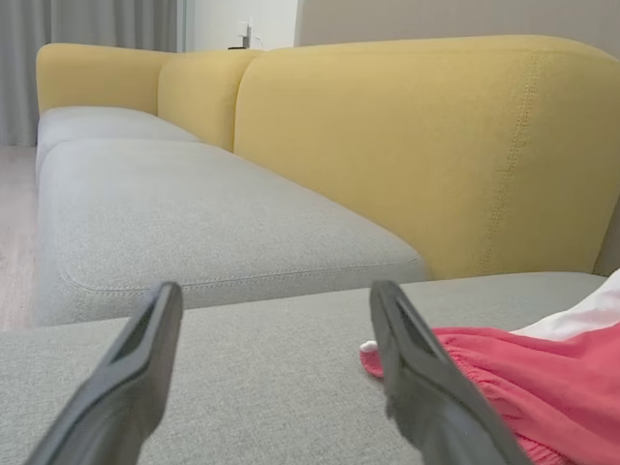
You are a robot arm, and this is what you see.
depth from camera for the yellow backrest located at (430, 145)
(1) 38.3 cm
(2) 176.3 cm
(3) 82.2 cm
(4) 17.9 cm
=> (3)
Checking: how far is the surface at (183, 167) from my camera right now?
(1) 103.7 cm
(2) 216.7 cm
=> (1)
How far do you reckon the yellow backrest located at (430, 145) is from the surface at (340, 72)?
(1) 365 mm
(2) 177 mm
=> (1)
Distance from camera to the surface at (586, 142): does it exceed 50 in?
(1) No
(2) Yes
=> (1)
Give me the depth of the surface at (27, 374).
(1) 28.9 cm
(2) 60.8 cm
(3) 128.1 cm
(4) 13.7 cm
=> (1)
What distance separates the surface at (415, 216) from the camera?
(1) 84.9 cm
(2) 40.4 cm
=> (1)
